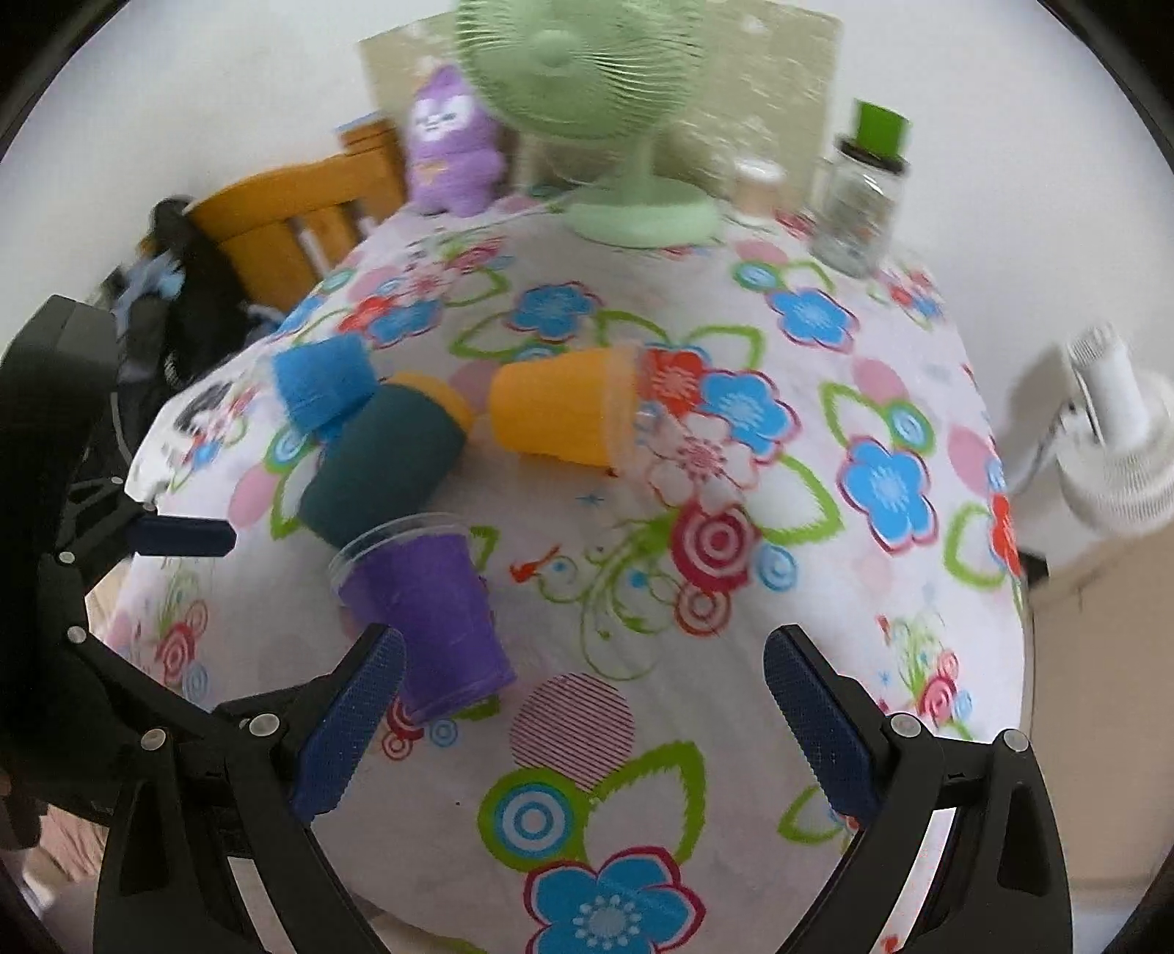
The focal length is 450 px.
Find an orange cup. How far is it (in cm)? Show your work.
Position in the image: (566, 403)
Edges: (556, 460), (577, 350)
Size in pixels = sqrt((577 - 556)^2 + (460 - 350)^2) = 112 px
Actual size ≈ 6.1 cm
Distance from the camera = focal length * actual size / size in pixels = 450 * 6.1 / 112 = 24.5 cm
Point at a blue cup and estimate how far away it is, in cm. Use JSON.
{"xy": [321, 382], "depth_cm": 27.3}
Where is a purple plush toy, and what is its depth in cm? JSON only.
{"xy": [449, 146], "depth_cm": 39.6}
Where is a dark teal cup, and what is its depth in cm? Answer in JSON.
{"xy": [382, 470], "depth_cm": 22.6}
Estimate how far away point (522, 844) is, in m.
0.172
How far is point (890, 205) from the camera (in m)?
0.284
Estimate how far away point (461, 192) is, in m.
0.446
